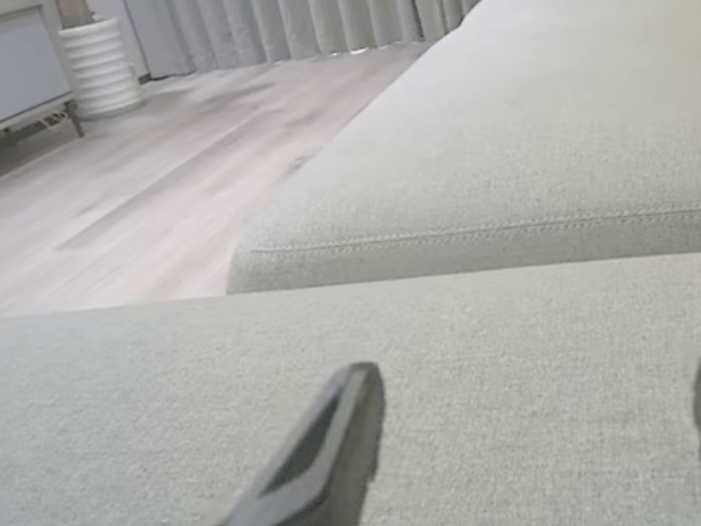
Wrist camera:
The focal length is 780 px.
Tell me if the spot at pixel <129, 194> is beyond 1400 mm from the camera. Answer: yes
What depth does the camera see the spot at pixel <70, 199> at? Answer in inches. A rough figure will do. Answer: 100 in
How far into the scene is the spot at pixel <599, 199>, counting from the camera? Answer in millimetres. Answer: 621 mm
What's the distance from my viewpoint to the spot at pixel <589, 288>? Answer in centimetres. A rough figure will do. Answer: 41 cm
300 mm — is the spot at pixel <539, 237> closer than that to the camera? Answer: no
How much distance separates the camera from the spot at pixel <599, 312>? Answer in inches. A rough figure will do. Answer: 15 in
